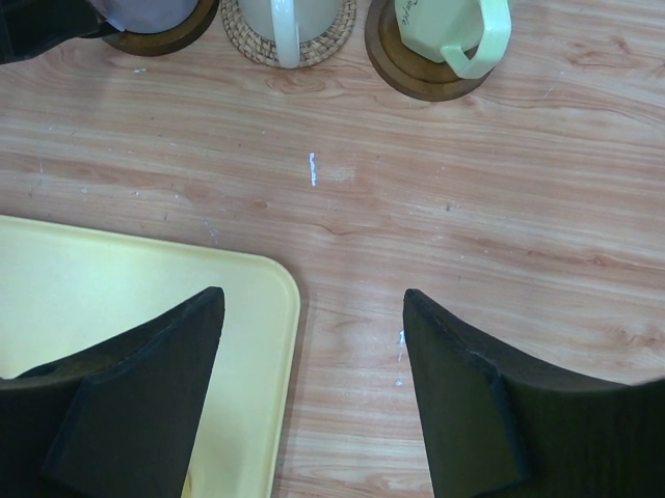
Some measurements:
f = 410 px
Q: The spot at (186, 357) and the spot at (449, 267): which of them is farther from the lens?
A: Looks like the spot at (449, 267).
Q: Calculate the distance from the spot at (484, 452) to the spot at (630, 209). Answer in cm.
A: It's about 32.5 centimeters.
Q: Where along the depth axis is the spot at (630, 209), counting from the camera? Answer in cm.
A: The depth is 31.5 centimeters.
Q: Say the depth of the spot at (98, 73). Answer in cm.
A: About 31.0 centimeters.
Q: How much distance separates the camera from the spot at (484, 452)? Answer in cm.
A: I'd say 7.4 centimeters.
Q: From the camera, how far is the spot at (139, 193)? Answer in cm.
A: 30.1 centimeters, roughly.
Q: camera to the spot at (316, 403) distance pls
Answer in cm.
A: 28.8 centimeters.
